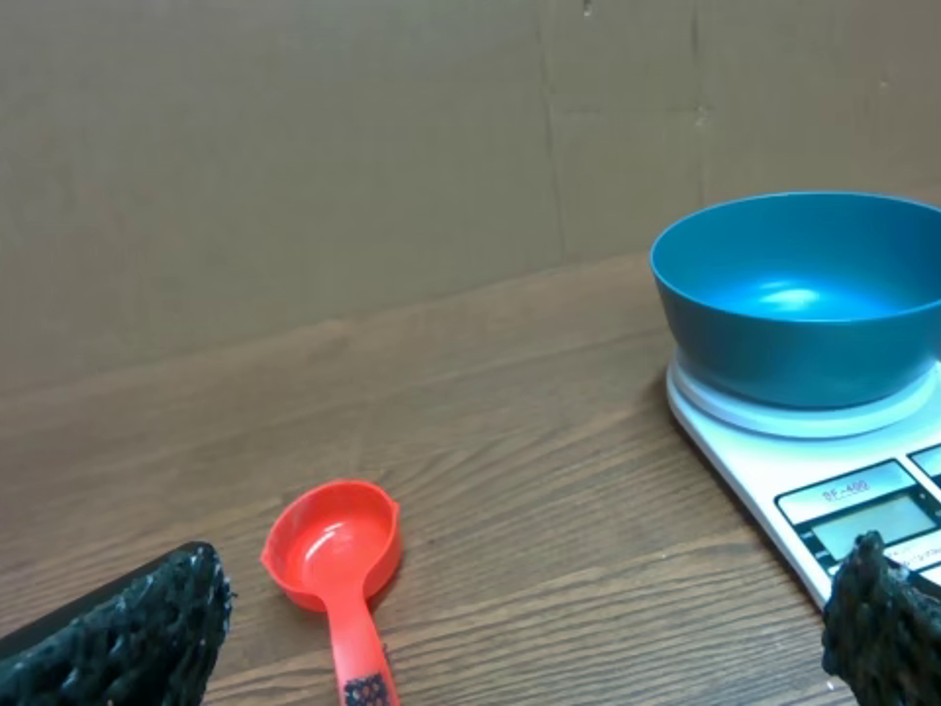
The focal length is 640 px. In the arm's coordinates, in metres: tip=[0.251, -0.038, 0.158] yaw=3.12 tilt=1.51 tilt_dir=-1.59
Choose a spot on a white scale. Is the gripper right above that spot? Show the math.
White scale: at (932, 467)
Going straight down, the gripper lands: below the image
Offset right in the image ≈ 0.169 m
Offset up in the image ≈ 0.169 m
Image right, in the arm's axes = (cos(yaw), sin(yaw)) = (cos(3.12), sin(3.12)) = (-1.000, 0.022)
Image up, in the arm's axes = (-sin(yaw), cos(yaw)) = (-0.022, -1.000)
Move = offset right * image right + offset up * image up = 0.169 * (-1.000, 0.022) + 0.169 * (-0.022, -1.000) = (-0.173, -0.165) m
New position = tip + move = (0.251, -0.038) + (-0.173, -0.165) = (0.078, -0.203) m
Distance to move = sqrt((-0.173)^2 + (-0.165)^2) = 0.239 m
Lined up (within 0.02 m)? 0.239 >= 0.02, so no
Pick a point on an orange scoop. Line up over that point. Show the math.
Orange scoop: at (334, 542)
Going straight down, the gripper lands: below the image
Offset right in the image ≈ -0.127 m
Offset up in the image ≈ 0.170 m
Image right, in the arm's axes = (cos(yaw), sin(yaw)) = (cos(3.12), sin(3.12)) = (-1.000, 0.022)
Image up, in the arm's axes = (-sin(yaw), cos(yaw)) = (-0.022, -1.000)
Move = offset right * image right + offset up * image up = -0.127 * (-1.000, 0.022) + 0.170 * (-0.022, -1.000) = (0.123, -0.173) m
New position = tip + move = (0.251, -0.038) + (0.123, -0.173) = (0.374, -0.211) m
Distance to move = sqrt(0.123^2 + (-0.173)^2) = 0.212 m
Lined up before moving (within 0.02 m)? 0.212 >= 0.02, so no
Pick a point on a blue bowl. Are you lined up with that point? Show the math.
Blue bowl: at (818, 283)
Going straight down, the gripper lands: below the image
Offset right in the image ≈ 0.166 m
Offset up in the image ≈ 0.311 m
Image right, in the arm's axes = (cos(yaw), sin(yaw)) = (cos(3.12), sin(3.12)) = (-1.000, 0.022)
Image up, in the arm's axes = (-sin(yaw), cos(yaw)) = (-0.022, -1.000)
Move = offset right * image right + offset up * image up = 0.166 * (-1.000, 0.022) + 0.311 * (-0.022, -1.000) = (-0.173, -0.307) m
New position = tip + move = (0.251, -0.038) + (-0.173, -0.307) = (0.078, -0.345) m
Distance to move = sqrt((-0.173)^2 + (-0.307)^2) = 0.352 m
Lined up (within 0.02 m)? 0.352 >= 0.02, so no
